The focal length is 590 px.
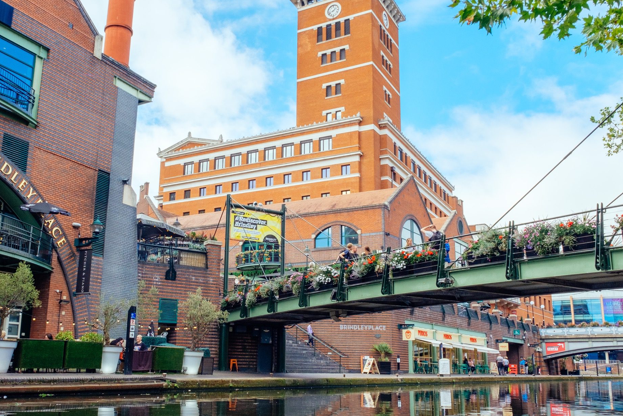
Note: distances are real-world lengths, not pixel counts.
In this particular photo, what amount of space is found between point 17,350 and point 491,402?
13.5 meters

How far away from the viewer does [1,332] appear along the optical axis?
55.6 ft

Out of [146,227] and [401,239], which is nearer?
[146,227]

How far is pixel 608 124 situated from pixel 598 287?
4909 mm

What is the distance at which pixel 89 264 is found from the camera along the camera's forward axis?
2136 cm

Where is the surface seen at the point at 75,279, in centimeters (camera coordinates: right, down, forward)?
(-874, 263, 2150)

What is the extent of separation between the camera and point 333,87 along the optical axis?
2476 inches

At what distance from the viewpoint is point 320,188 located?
57978 millimetres

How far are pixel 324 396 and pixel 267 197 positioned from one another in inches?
1668

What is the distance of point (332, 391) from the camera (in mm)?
21473

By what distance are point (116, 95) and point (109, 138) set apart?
210 centimetres

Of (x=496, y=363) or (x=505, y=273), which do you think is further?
(x=496, y=363)

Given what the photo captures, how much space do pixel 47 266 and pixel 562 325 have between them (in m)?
65.4

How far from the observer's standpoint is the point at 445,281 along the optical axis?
1794 centimetres

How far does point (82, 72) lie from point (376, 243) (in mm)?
24422

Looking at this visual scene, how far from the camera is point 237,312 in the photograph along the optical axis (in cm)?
2614

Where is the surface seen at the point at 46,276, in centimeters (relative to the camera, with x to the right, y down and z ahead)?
(-949, 244, 2072)

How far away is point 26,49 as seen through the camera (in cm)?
2184

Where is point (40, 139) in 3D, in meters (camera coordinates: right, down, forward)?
(-10.05, -2.53, 21.65)

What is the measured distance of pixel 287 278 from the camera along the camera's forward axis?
23645mm

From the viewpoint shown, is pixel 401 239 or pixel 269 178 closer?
pixel 401 239

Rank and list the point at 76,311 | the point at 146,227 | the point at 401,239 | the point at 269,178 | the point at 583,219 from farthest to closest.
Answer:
the point at 269,178 → the point at 401,239 → the point at 146,227 → the point at 76,311 → the point at 583,219

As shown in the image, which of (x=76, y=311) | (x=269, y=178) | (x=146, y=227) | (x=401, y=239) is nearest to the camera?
(x=76, y=311)
